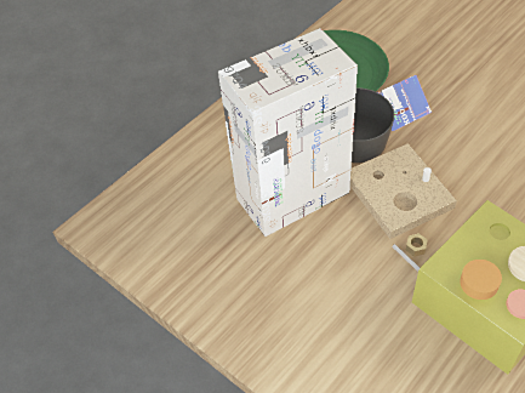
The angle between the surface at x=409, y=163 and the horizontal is 0 degrees.
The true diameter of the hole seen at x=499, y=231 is 26 millimetres.
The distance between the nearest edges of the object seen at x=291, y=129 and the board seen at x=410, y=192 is 8 millimetres.
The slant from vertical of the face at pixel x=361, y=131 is 90 degrees.
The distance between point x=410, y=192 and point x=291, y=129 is 233 millimetres.
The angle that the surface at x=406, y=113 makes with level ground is 40 degrees.
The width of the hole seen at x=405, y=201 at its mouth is 33 millimetres.
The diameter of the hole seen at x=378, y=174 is 16 millimetres.
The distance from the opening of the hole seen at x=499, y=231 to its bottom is 5 millimetres.
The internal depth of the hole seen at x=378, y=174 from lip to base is 9 millimetres.
